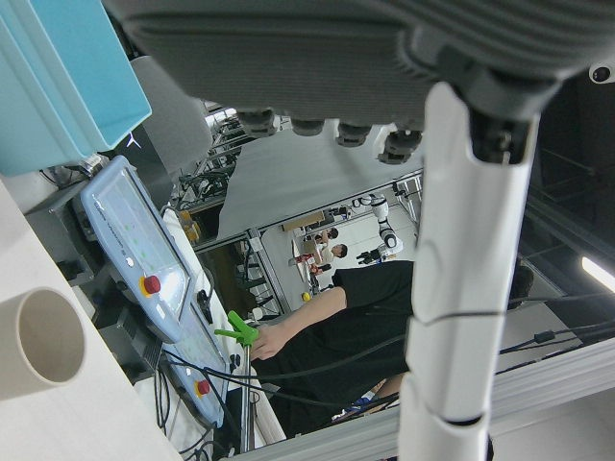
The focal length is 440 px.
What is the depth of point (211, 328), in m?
1.197
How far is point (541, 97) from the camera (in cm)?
6.9
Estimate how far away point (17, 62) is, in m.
0.461
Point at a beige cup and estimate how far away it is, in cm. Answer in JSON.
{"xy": [41, 328], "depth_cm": 37.4}
